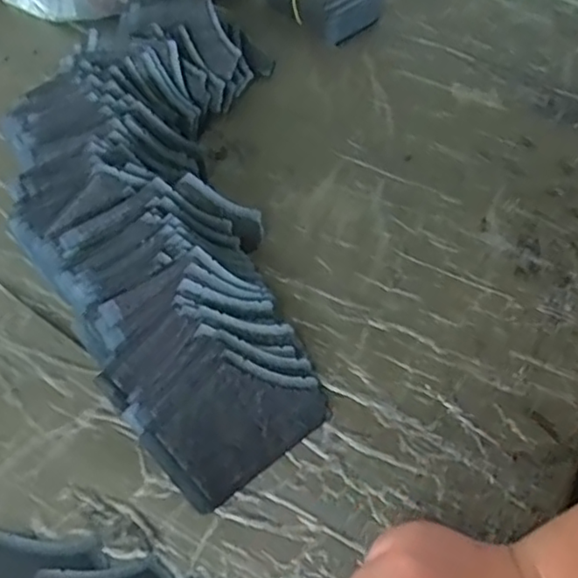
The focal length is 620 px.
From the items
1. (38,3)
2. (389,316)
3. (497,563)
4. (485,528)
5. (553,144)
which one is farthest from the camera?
(38,3)

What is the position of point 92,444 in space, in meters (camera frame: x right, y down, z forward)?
(-0.127, 0.099, 0.424)

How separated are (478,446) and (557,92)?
344mm

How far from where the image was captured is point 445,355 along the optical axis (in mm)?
440

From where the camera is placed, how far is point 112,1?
0.579 m

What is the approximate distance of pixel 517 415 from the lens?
416 mm

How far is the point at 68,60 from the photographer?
20.84 inches

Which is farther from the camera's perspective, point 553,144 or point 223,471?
point 553,144

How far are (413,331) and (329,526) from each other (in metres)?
0.142

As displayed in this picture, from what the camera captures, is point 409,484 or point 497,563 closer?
point 497,563

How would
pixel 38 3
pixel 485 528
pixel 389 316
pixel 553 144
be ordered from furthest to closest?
pixel 38 3 > pixel 553 144 > pixel 389 316 > pixel 485 528

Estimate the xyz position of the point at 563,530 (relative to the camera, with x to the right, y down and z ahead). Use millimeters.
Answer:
(145, 126, 335)

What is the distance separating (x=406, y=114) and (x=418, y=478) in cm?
31.7

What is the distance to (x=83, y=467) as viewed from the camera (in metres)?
0.417

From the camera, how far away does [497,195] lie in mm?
502

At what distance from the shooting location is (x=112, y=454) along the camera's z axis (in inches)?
16.53

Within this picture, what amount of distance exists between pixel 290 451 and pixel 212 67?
0.333m

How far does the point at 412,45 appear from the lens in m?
0.590

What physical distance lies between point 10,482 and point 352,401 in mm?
221

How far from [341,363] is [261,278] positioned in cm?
8.3

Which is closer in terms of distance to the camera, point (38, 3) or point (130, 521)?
point (130, 521)

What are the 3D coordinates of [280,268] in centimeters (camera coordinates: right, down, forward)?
(-0.6, -1.7, 48.1)

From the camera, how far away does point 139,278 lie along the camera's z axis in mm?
419
